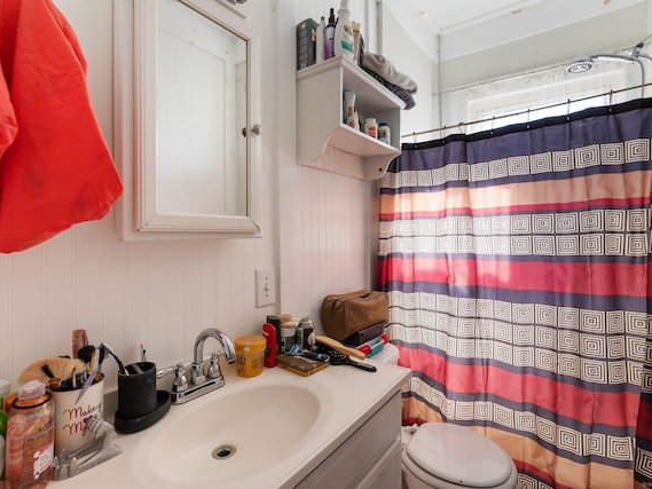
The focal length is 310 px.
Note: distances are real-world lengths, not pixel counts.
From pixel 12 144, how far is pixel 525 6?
9.05 ft

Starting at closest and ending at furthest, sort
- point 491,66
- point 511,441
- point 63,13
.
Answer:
point 63,13 < point 511,441 < point 491,66

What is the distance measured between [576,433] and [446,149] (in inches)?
52.9

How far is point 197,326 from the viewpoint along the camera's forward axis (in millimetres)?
911

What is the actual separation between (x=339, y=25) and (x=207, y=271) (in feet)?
3.18

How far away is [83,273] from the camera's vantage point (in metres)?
0.71

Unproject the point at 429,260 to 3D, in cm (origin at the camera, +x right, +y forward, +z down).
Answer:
(53, 160, 8)

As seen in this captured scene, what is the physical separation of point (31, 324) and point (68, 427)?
22 cm

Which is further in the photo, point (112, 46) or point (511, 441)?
point (511, 441)

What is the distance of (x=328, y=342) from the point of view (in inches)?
41.3

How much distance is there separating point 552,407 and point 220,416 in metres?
1.33

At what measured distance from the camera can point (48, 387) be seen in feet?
1.90

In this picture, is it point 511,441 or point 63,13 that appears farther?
point 511,441

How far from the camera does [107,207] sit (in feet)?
1.91

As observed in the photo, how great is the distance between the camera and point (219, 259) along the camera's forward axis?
3.17 ft

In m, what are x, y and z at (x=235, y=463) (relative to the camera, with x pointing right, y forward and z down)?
(-0.21, 0.73, 0.50)

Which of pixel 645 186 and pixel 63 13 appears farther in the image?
pixel 645 186

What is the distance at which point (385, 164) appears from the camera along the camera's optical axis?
5.12 ft

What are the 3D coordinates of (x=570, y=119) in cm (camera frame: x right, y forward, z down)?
(100, 125, -51)

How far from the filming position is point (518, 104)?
212cm

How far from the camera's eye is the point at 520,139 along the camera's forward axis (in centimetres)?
136

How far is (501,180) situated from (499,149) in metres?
0.14

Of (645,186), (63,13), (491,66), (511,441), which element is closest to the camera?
(63,13)
